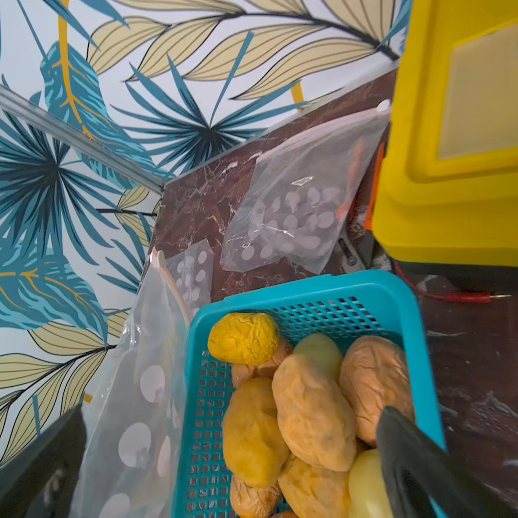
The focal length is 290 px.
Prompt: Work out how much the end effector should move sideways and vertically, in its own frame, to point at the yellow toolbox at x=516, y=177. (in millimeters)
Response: right by 124 mm; up by 60 mm

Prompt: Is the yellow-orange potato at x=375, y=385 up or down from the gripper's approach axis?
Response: down

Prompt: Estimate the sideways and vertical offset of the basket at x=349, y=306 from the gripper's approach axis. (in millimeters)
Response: right by 112 mm; down by 75 mm

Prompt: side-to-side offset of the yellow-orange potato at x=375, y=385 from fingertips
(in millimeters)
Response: right by 125 mm

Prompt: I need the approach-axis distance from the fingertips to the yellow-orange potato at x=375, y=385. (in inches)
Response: around 4.5 in

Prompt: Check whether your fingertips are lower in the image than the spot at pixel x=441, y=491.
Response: no

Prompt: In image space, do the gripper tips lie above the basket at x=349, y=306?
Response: no

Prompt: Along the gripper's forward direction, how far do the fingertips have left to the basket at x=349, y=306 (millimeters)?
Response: around 164 mm

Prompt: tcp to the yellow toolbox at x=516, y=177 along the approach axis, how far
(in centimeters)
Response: around 6.6 cm

